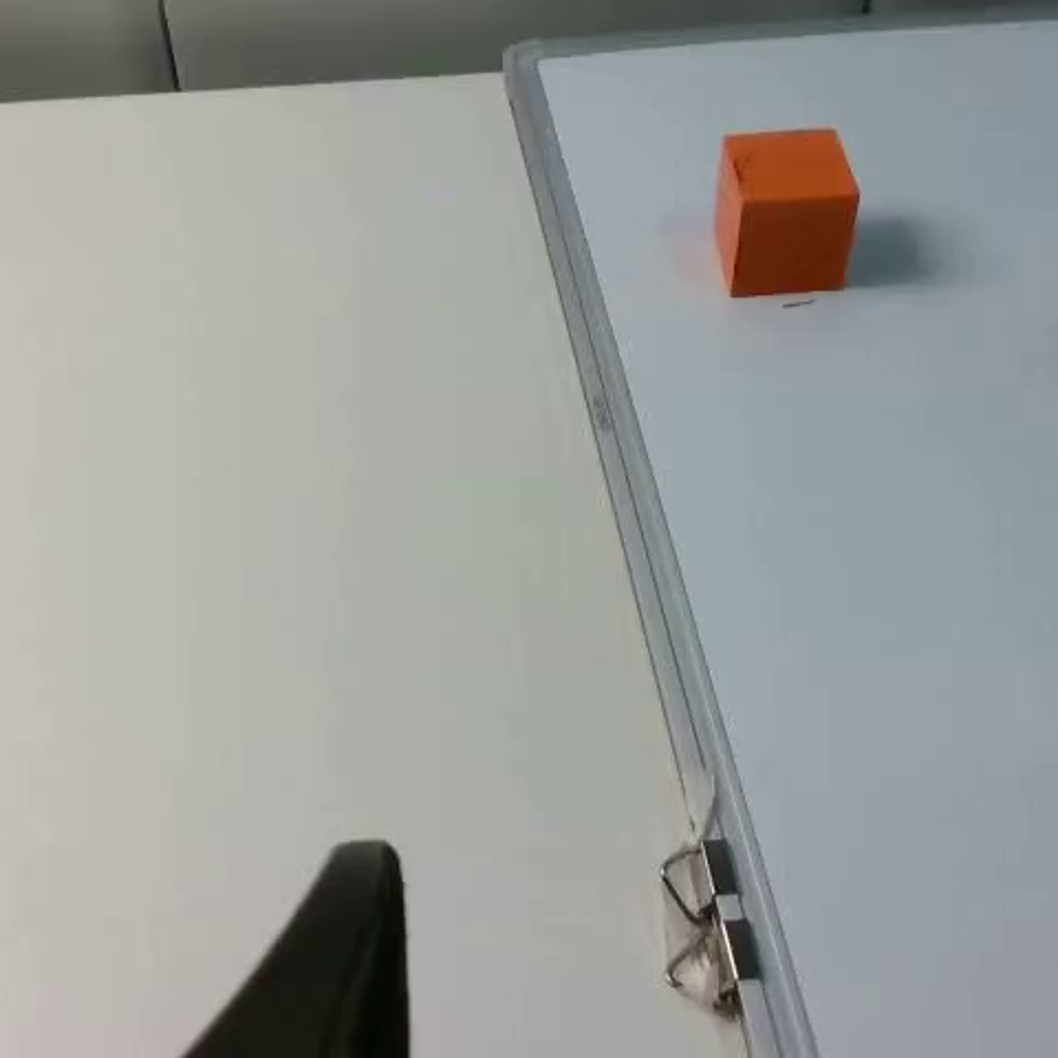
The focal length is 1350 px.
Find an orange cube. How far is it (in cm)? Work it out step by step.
Location: (787, 197)
Edge pixels: (782, 133), (793, 291)
Size in pixels = sqrt((793 - 782)^2 + (291 - 133)^2) = 158 px
Actual size: about 6.8 cm
Distance from the camera = focal length * actual size / size in pixels = 1350 * 6.8 / 158 = 58.1 cm
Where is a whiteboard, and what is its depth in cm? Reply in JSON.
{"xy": [909, 461], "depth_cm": 53.7}
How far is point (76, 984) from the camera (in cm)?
40.5
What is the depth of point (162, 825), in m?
0.440
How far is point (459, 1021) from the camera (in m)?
0.396
